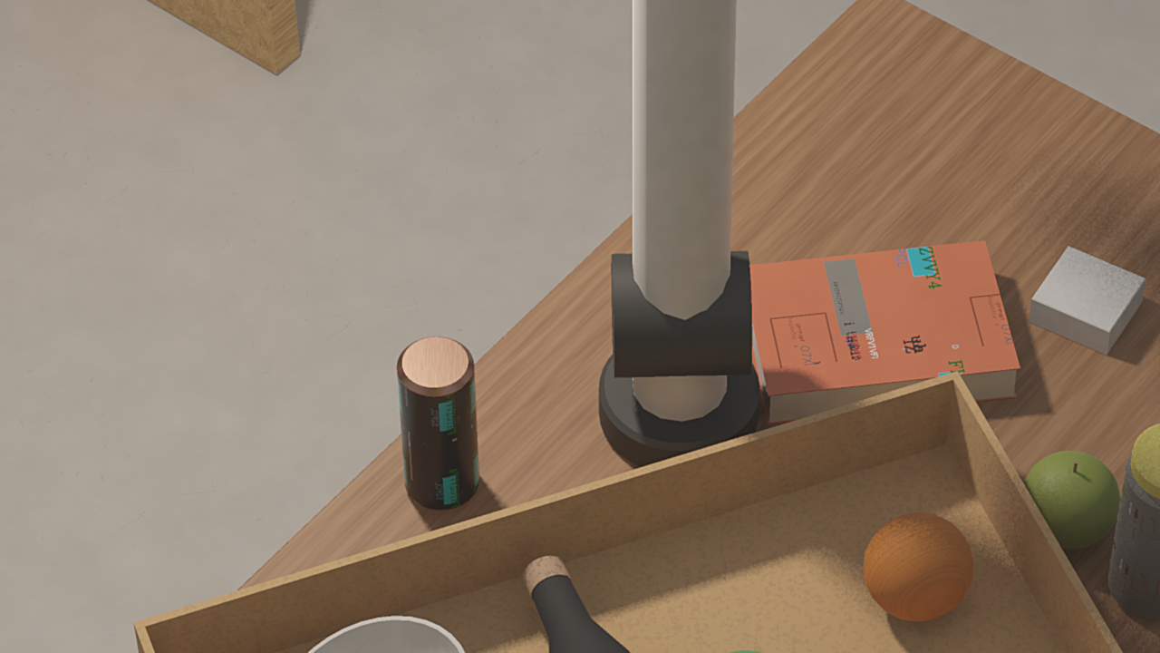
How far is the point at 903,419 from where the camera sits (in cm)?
262.8

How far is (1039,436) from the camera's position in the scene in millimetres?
2678

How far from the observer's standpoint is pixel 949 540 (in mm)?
2526

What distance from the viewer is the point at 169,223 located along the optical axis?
369.5 centimetres

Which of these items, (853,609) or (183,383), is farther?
(183,383)

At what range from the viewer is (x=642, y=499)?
2583mm

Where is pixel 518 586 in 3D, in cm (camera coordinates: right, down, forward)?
(-4.2, 18.0, 259.1)

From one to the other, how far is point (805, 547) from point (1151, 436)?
26.7 cm

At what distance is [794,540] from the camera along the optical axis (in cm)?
261.5

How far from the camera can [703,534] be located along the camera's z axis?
2619 mm

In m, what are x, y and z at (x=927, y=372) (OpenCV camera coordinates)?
(0.248, 0.033, 2.674)

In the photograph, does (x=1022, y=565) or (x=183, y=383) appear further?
(x=183, y=383)

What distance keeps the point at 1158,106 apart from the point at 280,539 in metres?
1.019

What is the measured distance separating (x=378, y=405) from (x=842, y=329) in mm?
924

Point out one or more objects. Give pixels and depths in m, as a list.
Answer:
- book [877,327]: 2.702 m
- box [1087,300]: 2.726 m

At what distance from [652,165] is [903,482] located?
328 mm

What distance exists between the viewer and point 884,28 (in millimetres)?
2949

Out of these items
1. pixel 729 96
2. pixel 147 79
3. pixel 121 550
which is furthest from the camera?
pixel 147 79
